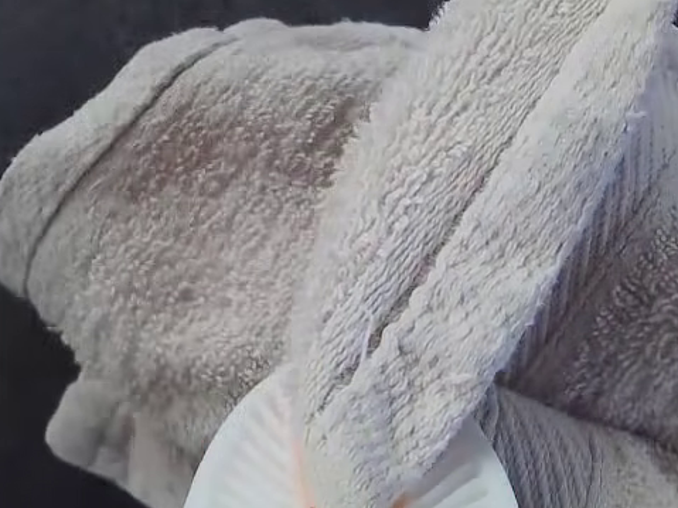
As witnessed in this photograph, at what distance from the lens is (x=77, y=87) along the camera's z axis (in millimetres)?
236

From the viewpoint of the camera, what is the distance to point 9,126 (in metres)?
0.241

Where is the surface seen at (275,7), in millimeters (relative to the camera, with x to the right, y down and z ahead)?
(-19, -74, 225)

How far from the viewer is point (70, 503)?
19.6 cm

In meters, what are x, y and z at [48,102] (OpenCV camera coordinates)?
(-0.096, -0.050, 0.238)

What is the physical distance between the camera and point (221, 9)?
230mm

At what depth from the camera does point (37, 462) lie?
0.202 metres

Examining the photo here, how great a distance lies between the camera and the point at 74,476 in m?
0.198

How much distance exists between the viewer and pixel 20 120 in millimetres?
240

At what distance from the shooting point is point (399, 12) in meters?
0.213

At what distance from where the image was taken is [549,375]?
0.165 metres

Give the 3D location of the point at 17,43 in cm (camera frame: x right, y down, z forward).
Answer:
(-11.7, -7.7, 25.2)

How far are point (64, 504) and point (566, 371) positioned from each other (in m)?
0.139
